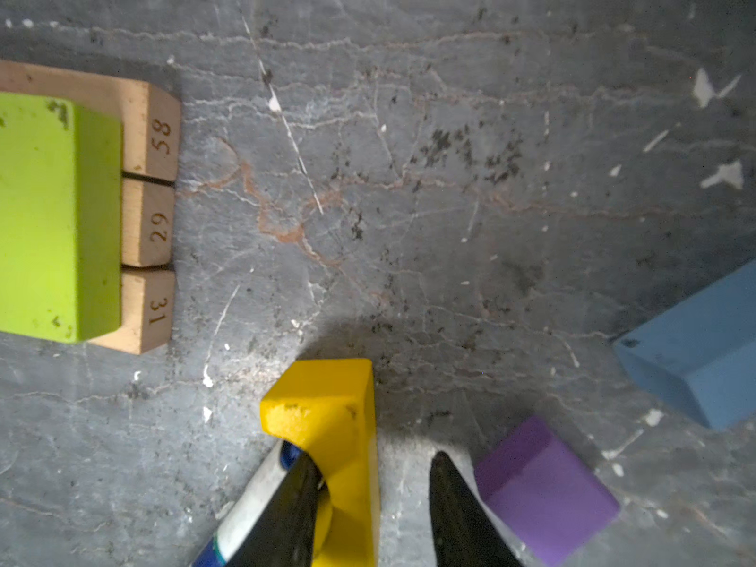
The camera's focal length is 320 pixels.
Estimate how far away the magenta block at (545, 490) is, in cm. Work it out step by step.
Actual span ≈ 2.9 cm
Edge pixels: (509, 526), (579, 459)
Apparent span = sqrt((579 - 509)^2 + (526 - 459)^2) = 97 px
Depth = focal length * actual span / apparent span = 320 * 2.9 / 97 = 9.6 cm
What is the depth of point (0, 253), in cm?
8.7
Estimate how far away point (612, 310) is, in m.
0.101
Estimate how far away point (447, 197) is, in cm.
10.1
